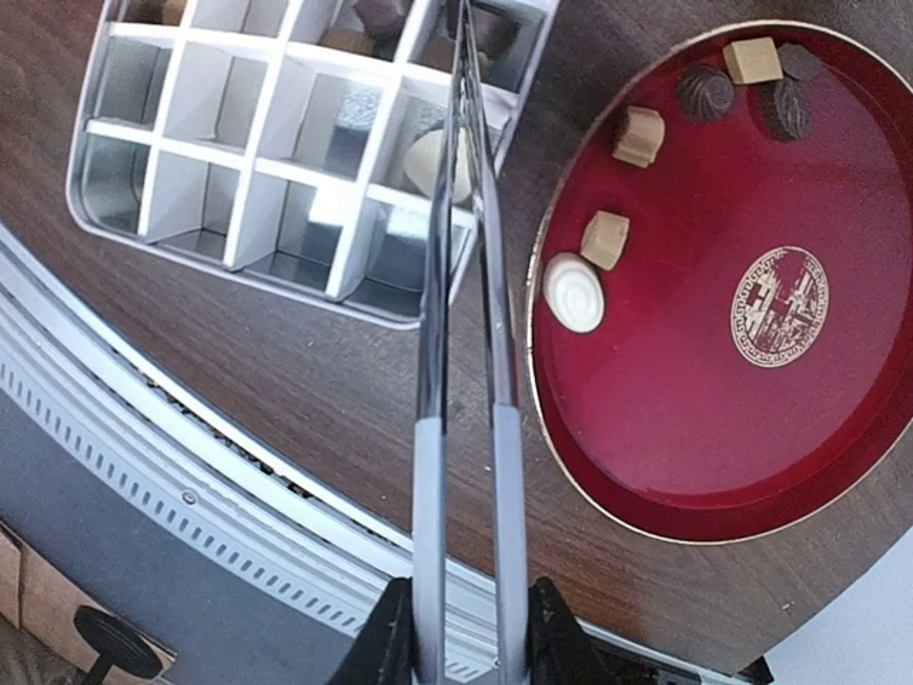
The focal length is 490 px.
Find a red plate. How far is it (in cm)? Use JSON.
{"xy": [739, 386], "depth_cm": 24.8}
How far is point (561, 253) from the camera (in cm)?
22.0
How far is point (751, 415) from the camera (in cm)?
25.6
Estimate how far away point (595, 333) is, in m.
0.237
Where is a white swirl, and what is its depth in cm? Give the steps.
Location: (572, 288)
Opposite edges: (549, 306), (598, 281)
Apparent span = sqrt((598 - 549)^2 + (306 - 281)^2) = 55 px
Physical span ≈ 2.6 cm
Distance from the camera = focal length * physical span / apparent span = 490 * 2.6 / 55 = 23.2 cm
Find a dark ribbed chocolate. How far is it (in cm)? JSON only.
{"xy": [801, 64], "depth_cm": 17.1}
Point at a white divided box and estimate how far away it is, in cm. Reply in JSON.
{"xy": [308, 203], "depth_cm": 21.7}
